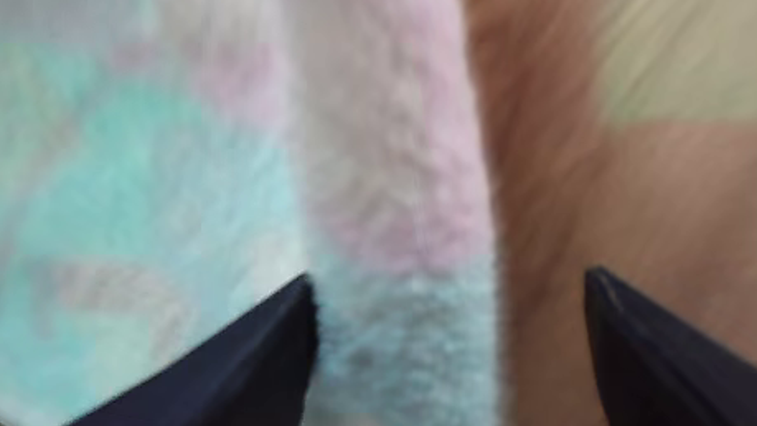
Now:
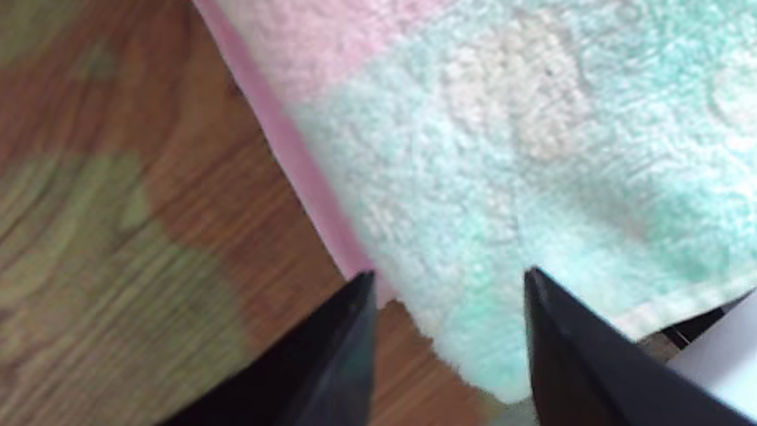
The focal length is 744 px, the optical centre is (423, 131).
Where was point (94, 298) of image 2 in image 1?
out of view
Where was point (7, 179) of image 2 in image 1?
out of view
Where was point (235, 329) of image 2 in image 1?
out of view
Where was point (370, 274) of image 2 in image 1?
on the gripper
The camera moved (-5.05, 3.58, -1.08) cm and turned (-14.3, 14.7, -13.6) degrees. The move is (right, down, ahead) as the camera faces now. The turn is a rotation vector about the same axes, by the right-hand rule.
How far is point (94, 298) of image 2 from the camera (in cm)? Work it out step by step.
Same point in image 1: out of view, so can't triangulate
Depth ≈ 18.7 cm
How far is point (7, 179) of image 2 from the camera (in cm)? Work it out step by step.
Same point in image 1: out of view, so can't triangulate
Depth ≈ 17.7 cm
